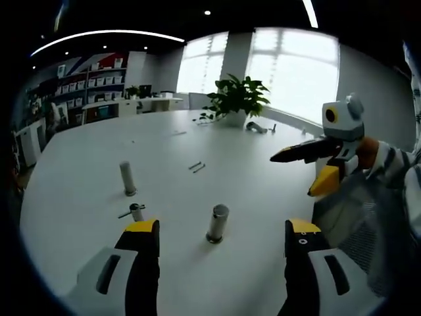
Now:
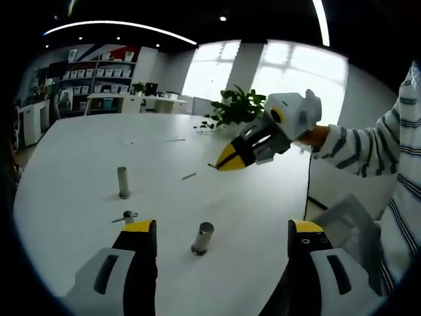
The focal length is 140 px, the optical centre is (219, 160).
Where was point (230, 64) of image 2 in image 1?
[221, 56]
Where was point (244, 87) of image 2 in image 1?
[238, 76]
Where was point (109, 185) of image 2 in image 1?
[114, 184]
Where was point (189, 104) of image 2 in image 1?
[186, 100]
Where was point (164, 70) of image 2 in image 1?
[155, 71]
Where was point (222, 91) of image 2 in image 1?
[216, 82]
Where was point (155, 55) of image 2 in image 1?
[144, 58]
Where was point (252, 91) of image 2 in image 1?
[247, 78]
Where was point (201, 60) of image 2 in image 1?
[191, 56]
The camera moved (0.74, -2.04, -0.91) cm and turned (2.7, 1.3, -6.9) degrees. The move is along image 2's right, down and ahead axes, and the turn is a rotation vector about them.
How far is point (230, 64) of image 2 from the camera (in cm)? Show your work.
Same point in image 1: (221, 56)
Lens distortion: too large to triangulate
Depth ≈ 278.4 cm
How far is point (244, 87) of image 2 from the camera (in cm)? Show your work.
Same point in image 1: (238, 76)
Lens distortion: too large to triangulate
Depth ≈ 257.1 cm
